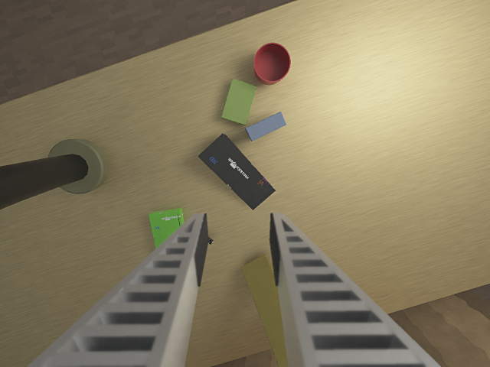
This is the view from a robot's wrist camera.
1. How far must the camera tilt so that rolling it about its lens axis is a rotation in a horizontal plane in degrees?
12 degrees
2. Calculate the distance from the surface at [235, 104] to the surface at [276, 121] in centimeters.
7.2 centimetres
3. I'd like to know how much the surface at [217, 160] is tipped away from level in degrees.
15 degrees
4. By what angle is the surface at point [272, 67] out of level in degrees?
0 degrees
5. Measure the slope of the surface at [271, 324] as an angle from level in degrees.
52 degrees
